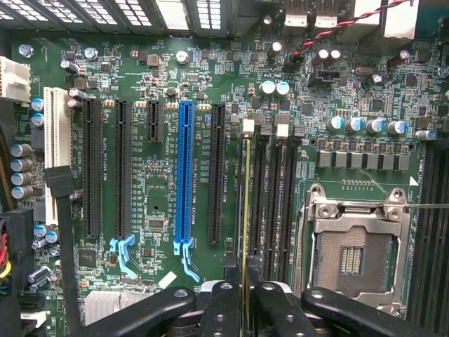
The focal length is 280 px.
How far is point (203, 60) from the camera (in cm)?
17.9
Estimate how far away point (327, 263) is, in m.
0.189
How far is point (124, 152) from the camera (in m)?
0.178
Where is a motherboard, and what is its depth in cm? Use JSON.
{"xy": [161, 85], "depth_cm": 18.0}
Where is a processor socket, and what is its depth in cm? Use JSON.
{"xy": [355, 253], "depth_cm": 18.9}
